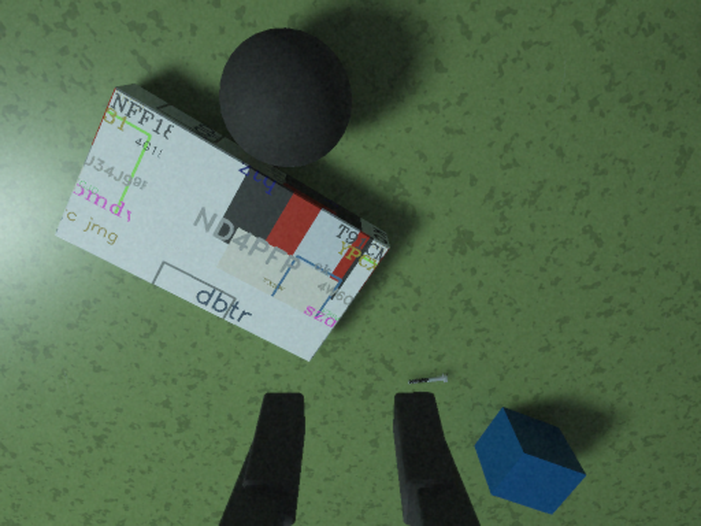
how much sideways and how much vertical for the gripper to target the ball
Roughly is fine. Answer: Left by 2 cm; up by 5 cm
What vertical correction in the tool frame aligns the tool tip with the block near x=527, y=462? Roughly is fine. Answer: Down by 15 cm
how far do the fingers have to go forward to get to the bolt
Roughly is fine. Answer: Approx. 16 cm
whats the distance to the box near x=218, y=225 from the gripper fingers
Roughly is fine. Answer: Approx. 16 cm
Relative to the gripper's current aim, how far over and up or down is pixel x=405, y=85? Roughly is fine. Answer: Right by 3 cm; up by 5 cm
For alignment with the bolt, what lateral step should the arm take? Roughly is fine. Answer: Right by 5 cm
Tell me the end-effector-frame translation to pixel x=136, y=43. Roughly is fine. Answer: Left by 10 cm; up by 7 cm; forward by 17 cm
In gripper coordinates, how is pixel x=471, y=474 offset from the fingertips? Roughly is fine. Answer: Right by 9 cm; down by 21 cm; forward by 17 cm
